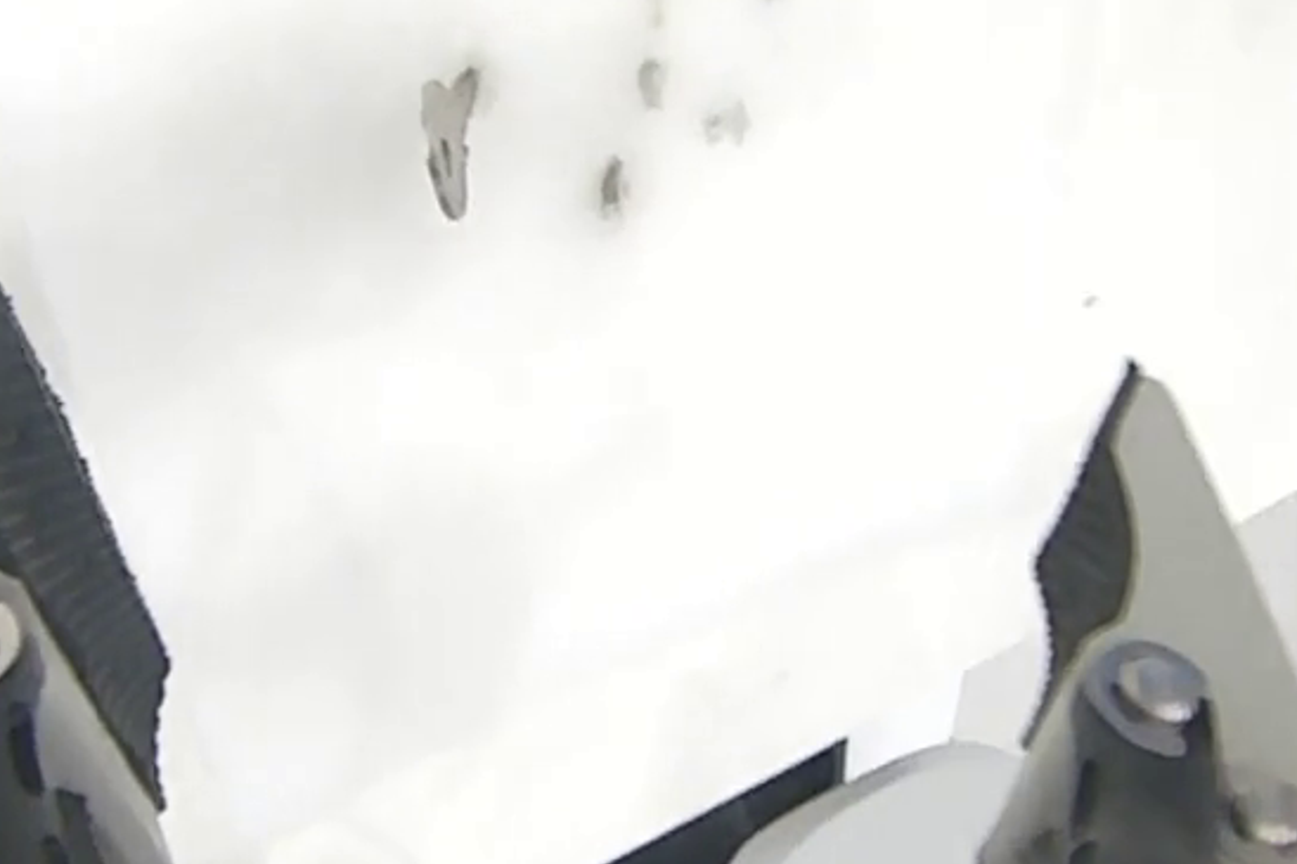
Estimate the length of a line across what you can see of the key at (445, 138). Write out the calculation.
Physical size: about 2.1 cm
Endpoints: (438, 207), (453, 76)
Size in pixels = sqrt((453 - 438)^2 + (207 - 76)^2) = 132 px
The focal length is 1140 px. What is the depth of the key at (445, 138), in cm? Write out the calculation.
Distance from the camera = focal length * physical size / size in pixels = 1140 * 2.1 / 132 = 18.1 cm
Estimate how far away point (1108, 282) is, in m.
0.28
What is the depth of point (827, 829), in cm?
42.2
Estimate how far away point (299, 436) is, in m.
0.19
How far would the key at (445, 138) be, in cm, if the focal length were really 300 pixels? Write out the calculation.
Distance from the camera = focal length * physical size / size in pixels = 300 * 2.1 / 132 = 4.8 cm
